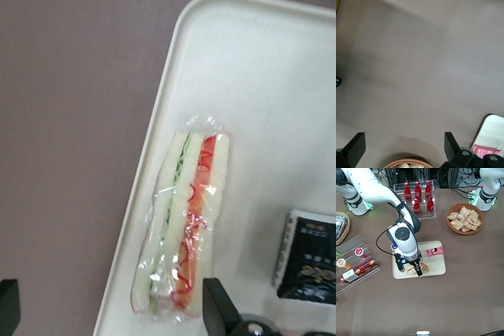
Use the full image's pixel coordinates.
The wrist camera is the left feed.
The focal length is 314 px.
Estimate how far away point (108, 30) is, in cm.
27.0
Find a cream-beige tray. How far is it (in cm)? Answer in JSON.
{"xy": [251, 76], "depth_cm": 25.0}
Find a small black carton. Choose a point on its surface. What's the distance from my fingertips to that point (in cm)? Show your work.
Where the fingertips would meet: pixel (113, 281), depth ≈ 15.5 cm
Small black carton: pixel (321, 259), depth ≈ 24.3 cm
Ahead = object depth - fingertip depth = 24.3 - 15.5 = 8.8 cm
Right of the fingertips ≈ 15.7 cm
Down from the fingertips ≈ 1.3 cm
Straight-line distance = √(ahead² + right² + down²) = √(8.8² + 15.7² + 1.3²) = 18.0 cm
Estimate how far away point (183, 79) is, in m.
0.262
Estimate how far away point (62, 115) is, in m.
0.295
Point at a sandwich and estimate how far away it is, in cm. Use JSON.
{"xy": [183, 222], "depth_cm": 22.2}
